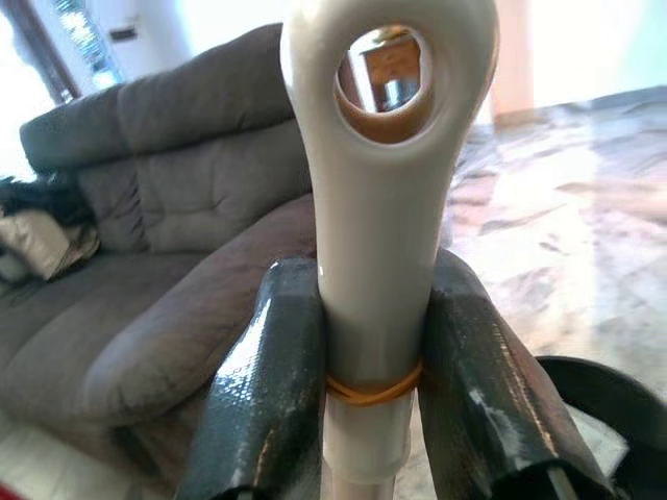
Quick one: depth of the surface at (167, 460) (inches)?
30.8
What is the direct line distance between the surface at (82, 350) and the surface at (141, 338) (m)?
0.244
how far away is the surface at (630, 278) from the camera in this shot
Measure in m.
1.230
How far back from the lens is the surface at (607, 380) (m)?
0.718
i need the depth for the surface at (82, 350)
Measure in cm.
90.6
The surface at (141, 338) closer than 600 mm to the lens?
no
